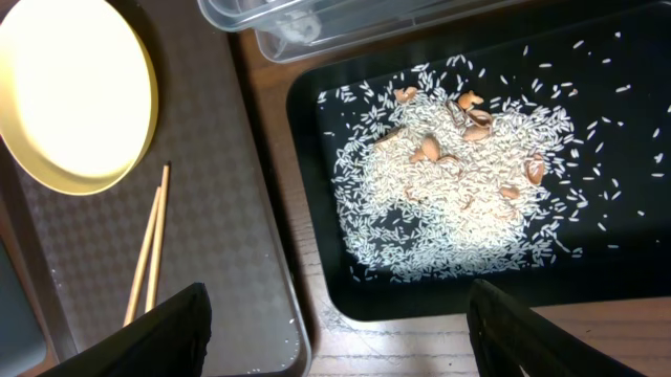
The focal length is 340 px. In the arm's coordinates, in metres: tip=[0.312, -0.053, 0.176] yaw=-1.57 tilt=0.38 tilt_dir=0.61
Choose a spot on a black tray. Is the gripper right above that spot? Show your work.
Black tray: at (623, 272)
Spot straight below the gripper: (384, 204)
Offset right in the picture ≈ 0.165 m
Offset up in the picture ≈ -0.039 m
Picture right, in the arm's axes = (cos(yaw), sin(yaw)) = (cos(-1.57), sin(-1.57)) = (0.001, -1.000)
Picture up, in the arm's axes = (-sin(yaw), cos(yaw)) = (1.000, 0.001)
Move = offset right × picture right + offset up × picture up = 0.165 × (0.001, -1.000) + (-0.039) × (1.000, 0.001) = (-0.039, -0.165) m
Goal = tip + move = (0.312, -0.053) + (-0.039, -0.165) = (0.273, -0.218) m
Distance to move = √((-0.039)² + (-0.165)²) = 0.170 m
Lined up (within 0.02 m)? 0.170 ≥ 0.02, so no
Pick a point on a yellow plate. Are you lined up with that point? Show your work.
Yellow plate: at (78, 78)
Spot straight below the gripper: (384, 204)
Offset right in the picture ≈ -0.294 m
Offset up in the picture ≈ 0.109 m
Picture right, in the arm's axes = (cos(yaw), sin(yaw)) = (cos(-1.57), sin(-1.57)) = (0.001, -1.000)
Picture up, in the arm's axes = (-sin(yaw), cos(yaw)) = (1.000, 0.001)
Move = offset right × picture right + offset up × picture up = -0.294 × (0.001, -1.000) + 0.109 × (1.000, 0.001) = (0.109, 0.294) m
Goal = tip + move = (0.312, -0.053) + (0.109, 0.294) = (0.421, 0.241) m
Distance to move = √(0.109² + 0.294²) = 0.314 m
Lined up (within 0.02 m)? 0.314 ≥ 0.02, so no
